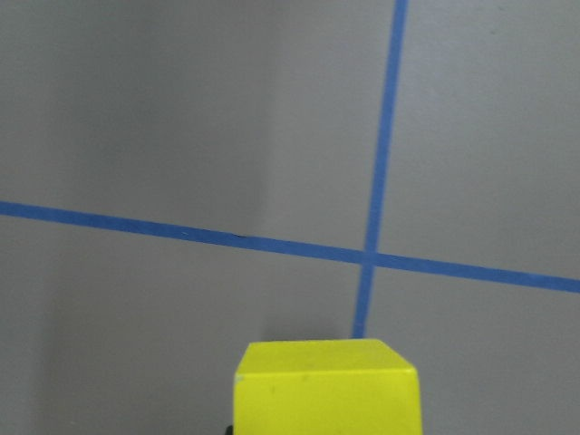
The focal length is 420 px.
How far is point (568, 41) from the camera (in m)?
0.32
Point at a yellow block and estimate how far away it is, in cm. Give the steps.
Position in the image: (349, 394)
Opposite edges: (235, 386), (418, 386)
Size in pixels = 418 - 235 = 183 px
Real size ~ 7.5 cm
Distance = focal length * real size / size in pixels = 420 * 7.5 / 183 = 17.2 cm
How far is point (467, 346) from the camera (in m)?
0.31
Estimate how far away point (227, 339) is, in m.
0.30
